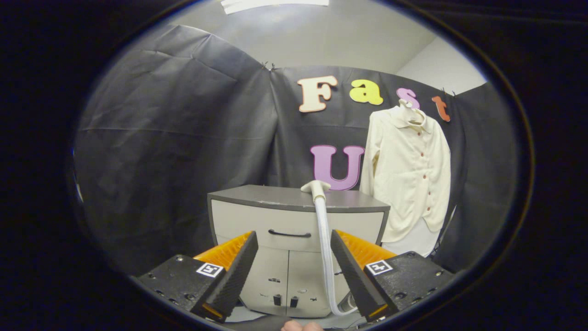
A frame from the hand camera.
Input: Let me know the depth of the garment steamer at (x=315, y=186). Use cm. Number only.
Output: 42.1
Input: What is the depth value of the cream button-up shirt at (x=409, y=179)? Use cm. Number only.
Output: 44.4
Input: what is distance of the black handle at (x=290, y=234) to the camera
Use cm. Number only.
Output: 36.0
